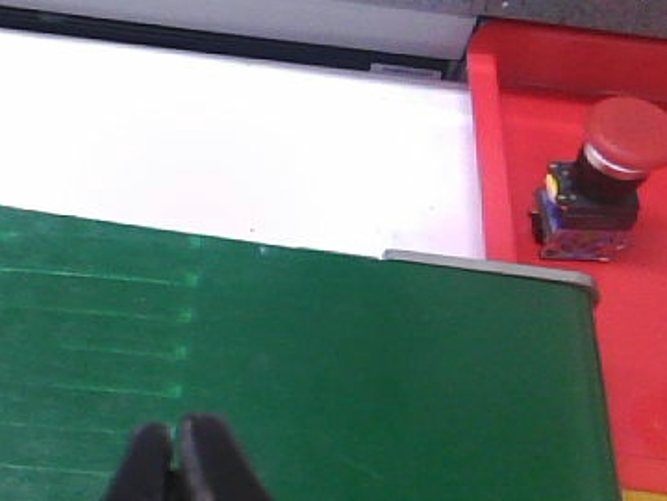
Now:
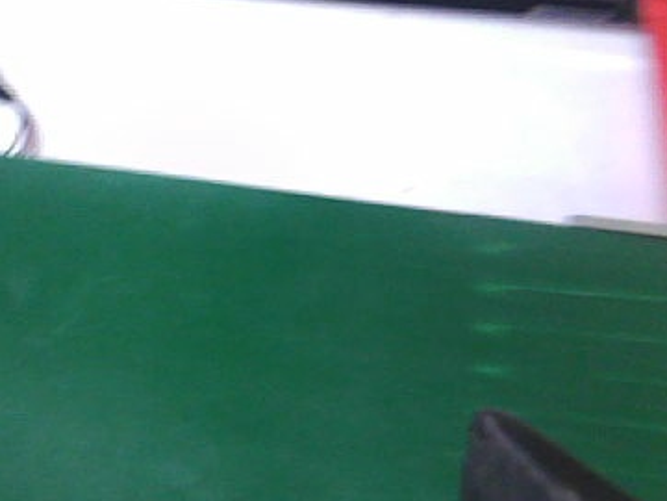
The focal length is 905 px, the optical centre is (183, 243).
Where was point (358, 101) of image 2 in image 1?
[214, 143]
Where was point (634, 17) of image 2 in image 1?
[464, 76]
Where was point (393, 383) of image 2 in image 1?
[226, 399]
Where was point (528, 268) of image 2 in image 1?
[354, 293]
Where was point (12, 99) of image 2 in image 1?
out of view
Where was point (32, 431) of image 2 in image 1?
out of view
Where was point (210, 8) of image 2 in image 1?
[76, 52]
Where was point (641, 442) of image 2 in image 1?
[449, 451]
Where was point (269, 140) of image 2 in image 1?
[128, 177]
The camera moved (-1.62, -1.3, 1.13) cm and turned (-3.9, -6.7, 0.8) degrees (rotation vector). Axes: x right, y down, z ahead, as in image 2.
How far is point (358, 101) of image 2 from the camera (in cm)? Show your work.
In image 1: (214, 143)
Lens distortion: small
Corrected for the turn = (214, 143) rotated by (3.9, 6.7, -0.8) degrees = (320, 77)
Shift in x = 320 - 358 = -38 px
Pixels from centre = 320 - 183 = 137 px
Depth = (focal length * move right - pixels from centre * move ahead) / shift = (905 * (-1.62) - 137 * 1.13) / (-38) = (-1466.1 - 154.81) / (-38) = -1620.91 / (-38) = 42.7 cm
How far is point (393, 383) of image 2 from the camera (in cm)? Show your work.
In image 1: (226, 399)
Lens distortion: small
Corrected for the turn = (226, 399) rotated by (3.9, 6.7, -0.8) degrees = (334, 336)
Shift in x = 334 - 393 = -59 px
Pixels from centre = 334 - 183 = 151 px
Depth = (focal length * move right - pixels from centre * move ahead) / shift = (905 * (-1.62) - 151 * 1.13) / (-59) = (-1466.1 - 170.63) / (-59) = -1636.73 / (-59) = 27.7 cm
